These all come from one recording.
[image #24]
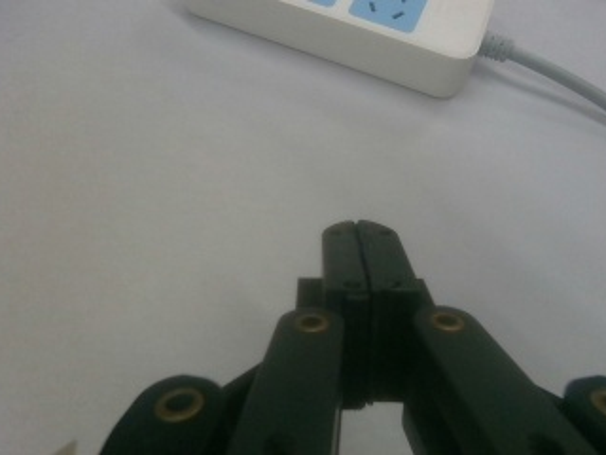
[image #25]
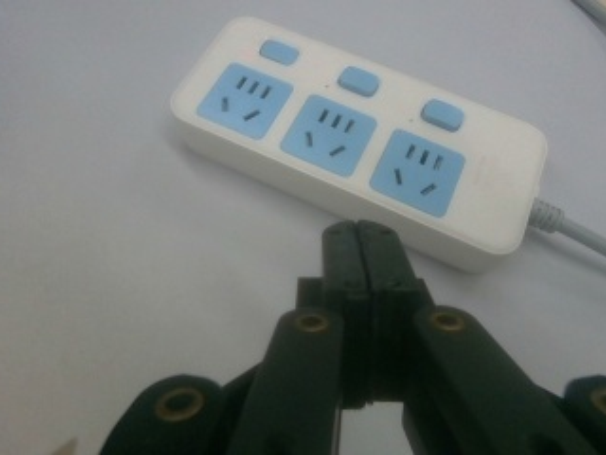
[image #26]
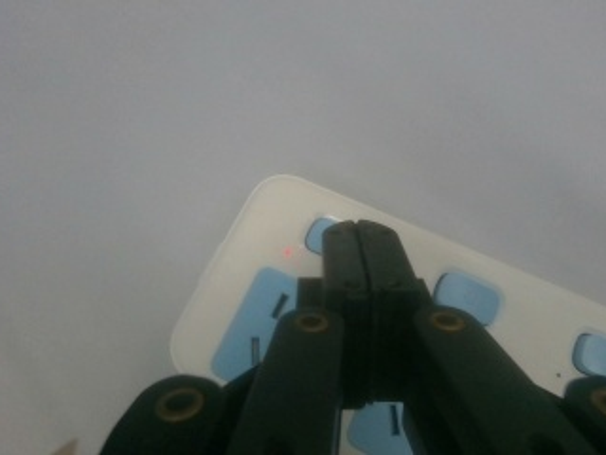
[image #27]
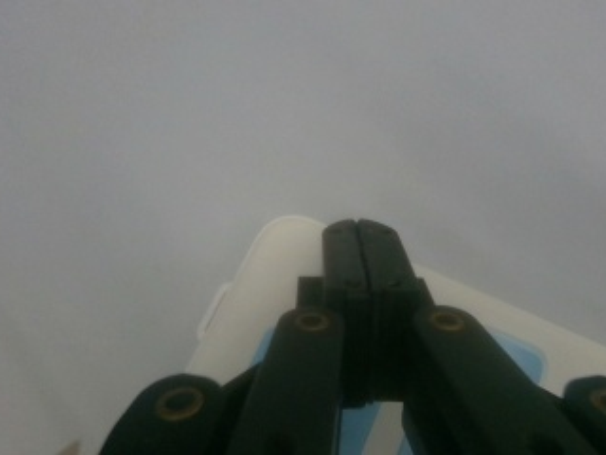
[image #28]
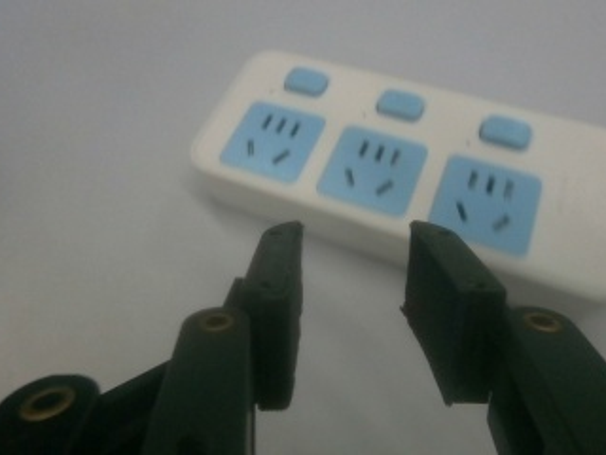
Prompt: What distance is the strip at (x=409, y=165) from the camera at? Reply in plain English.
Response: Depth: 15.5 cm.

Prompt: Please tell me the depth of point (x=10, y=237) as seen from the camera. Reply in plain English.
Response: Point (x=10, y=237) sits about 19.6 cm away.

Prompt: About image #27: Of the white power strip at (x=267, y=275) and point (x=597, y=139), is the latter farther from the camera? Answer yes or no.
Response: Yes

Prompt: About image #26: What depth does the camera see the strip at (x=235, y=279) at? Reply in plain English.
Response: Roughly 12.7 cm.

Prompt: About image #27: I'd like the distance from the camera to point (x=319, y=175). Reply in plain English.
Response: Depth: 15.7 cm.

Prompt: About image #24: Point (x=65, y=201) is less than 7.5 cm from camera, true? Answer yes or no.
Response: No

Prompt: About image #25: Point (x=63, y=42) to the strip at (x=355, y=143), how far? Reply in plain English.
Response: 18.4 cm

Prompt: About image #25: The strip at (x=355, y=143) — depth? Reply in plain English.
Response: Its depth is about 18.3 cm.

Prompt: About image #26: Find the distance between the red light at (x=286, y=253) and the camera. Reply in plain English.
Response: Roughly 12.9 cm from the viewpoint.

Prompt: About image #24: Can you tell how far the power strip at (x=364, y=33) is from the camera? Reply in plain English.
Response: It's about 20.5 cm away.

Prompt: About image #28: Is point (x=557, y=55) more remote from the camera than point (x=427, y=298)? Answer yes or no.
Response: Yes

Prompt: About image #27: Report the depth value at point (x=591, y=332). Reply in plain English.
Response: Roughly 13.6 cm.

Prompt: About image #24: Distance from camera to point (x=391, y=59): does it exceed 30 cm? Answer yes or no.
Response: No

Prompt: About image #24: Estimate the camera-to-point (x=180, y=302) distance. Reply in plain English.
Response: I'd estimate 17.0 cm.

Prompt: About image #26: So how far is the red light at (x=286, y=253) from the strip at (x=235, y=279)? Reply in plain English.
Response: It comes to 1.8 cm.

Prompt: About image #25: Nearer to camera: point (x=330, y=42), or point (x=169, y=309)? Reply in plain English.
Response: The closer one is point (x=169, y=309).

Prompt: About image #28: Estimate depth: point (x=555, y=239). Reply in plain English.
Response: I'd estimate 13.6 cm.

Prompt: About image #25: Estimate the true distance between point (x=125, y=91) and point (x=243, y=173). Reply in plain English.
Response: ~8.5 cm

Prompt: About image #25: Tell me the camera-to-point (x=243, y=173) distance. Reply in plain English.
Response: It's 20.6 cm away.

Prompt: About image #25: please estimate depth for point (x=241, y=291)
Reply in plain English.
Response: It's 18.7 cm away.

